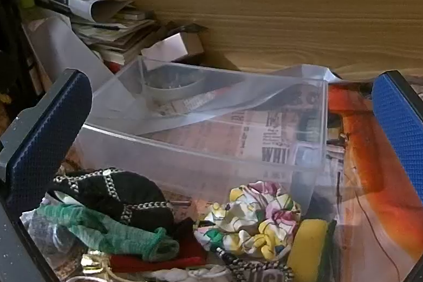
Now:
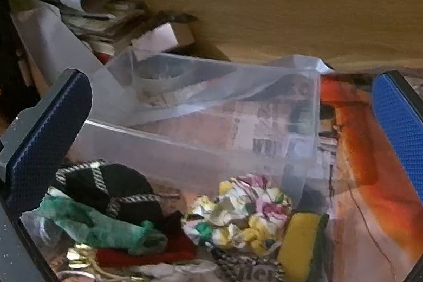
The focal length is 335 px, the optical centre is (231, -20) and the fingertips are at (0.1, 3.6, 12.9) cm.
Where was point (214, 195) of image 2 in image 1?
[225, 202]
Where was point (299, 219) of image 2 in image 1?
[307, 225]
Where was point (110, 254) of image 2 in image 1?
[123, 260]
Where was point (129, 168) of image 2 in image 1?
[139, 176]
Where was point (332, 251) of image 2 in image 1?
[340, 257]
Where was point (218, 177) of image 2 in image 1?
[227, 184]
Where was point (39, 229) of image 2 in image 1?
[52, 235]
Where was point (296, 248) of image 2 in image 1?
[305, 253]
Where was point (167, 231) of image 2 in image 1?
[178, 237]
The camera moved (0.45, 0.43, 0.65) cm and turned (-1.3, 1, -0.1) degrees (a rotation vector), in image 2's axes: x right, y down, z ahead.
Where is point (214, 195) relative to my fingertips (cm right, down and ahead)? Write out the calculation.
Match in image 1: (225, 202)
Lens distortion: too large to triangulate
Depth ≈ 27.1 cm
Right of the camera ≈ -1.6 cm
Down from the camera ≈ 20.4 cm
From the fingertips = (right, down, depth) − fingertips = (-1.6, 20.4, 27.1) − (0.1, 3.6, 12.9) = (-1.7, 16.8, 14.2) cm
Would the fingertips close on that exact spot? no
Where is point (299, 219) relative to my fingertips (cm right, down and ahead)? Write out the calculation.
Match in image 1: (307, 225)
Lens distortion: too large to triangulate
Depth ≈ 20.8 cm
Right of the camera ≈ 5.3 cm
Down from the camera ≈ 18.6 cm
From the fingertips = (right, down, depth) − fingertips = (5.3, 18.6, 20.8) − (0.1, 3.6, 12.9) = (5.2, 15.0, 7.9) cm
Would the fingertips close on that exact spot? no
